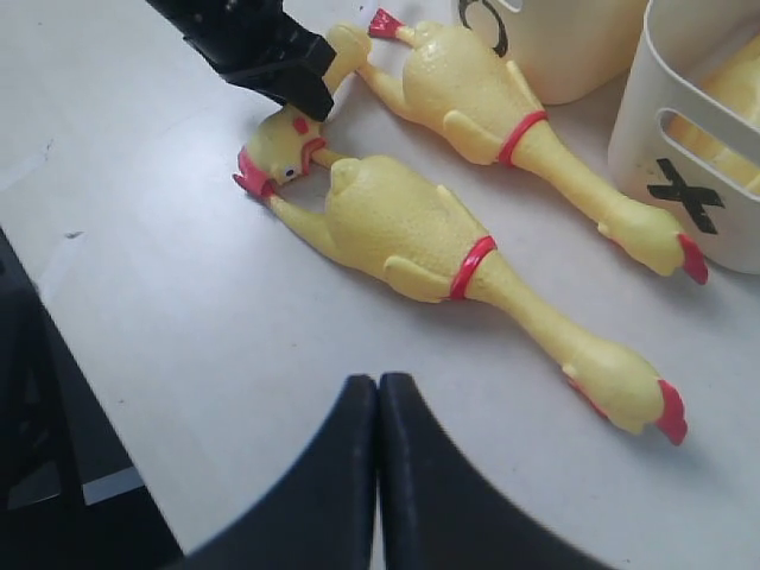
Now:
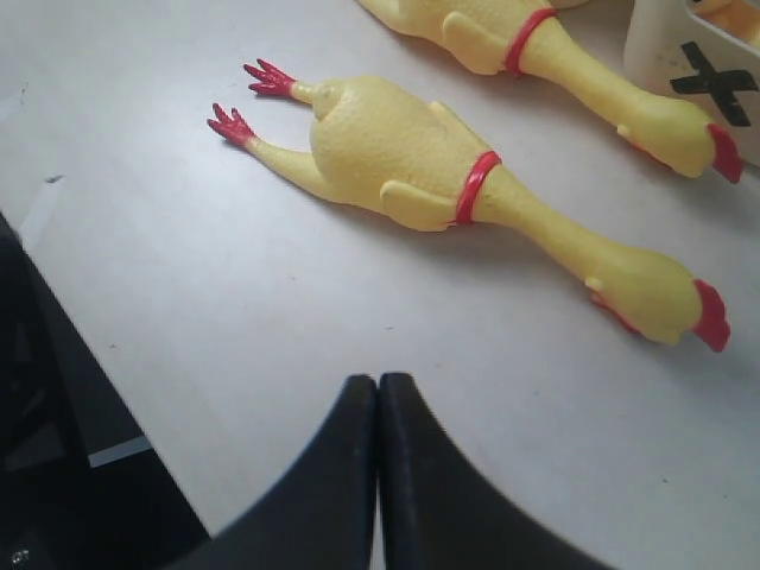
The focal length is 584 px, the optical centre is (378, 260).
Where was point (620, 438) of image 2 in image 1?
[589, 517]
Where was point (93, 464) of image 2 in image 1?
[88, 501]
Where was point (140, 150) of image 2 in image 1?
[157, 211]
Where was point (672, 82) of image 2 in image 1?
[649, 187]
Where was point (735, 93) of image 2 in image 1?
[703, 205]
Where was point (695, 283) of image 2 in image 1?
[658, 382]
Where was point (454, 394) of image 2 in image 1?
hidden
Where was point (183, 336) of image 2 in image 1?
[188, 394]
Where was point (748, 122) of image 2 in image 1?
[715, 231]
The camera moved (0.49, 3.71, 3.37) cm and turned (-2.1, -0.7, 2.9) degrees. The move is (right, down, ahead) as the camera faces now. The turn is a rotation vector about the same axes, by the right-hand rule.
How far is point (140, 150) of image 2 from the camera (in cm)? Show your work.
Match in image 1: (157, 211)
Lens distortion: small
Corrected for the turn = (157, 211) rotated by (2.1, 0.7, -2.9) degrees = (162, 201)
Parallax in y = 201 - 150 = 51 px
Pixels from centre = 201 - 260 = -59 px
Depth = (focal length * move down - pixels from centre * move ahead) / parallax = (584 * 3.71 - (-59) * 3.37) / 51 = (2166.64 - (-198.83)) / 51 = 2365.47 / 51 = 46.4 cm
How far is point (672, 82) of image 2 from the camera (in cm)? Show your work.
Match in image 1: (649, 187)
Lens distortion: small
Corrected for the turn = (649, 187) rotated by (2.1, 0.7, -2.9) degrees = (655, 151)
Parallax in y = 151 - 82 = 69 px
Pixels from centre = 151 - 260 = -109 px
Depth = (focal length * move down - pixels from centre * move ahead) / parallax = (584 * 3.71 - (-109) * 3.37) / 69 = (2166.64 - (-367.33)) / 69 = 2533.97 / 69 = 36.7 cm
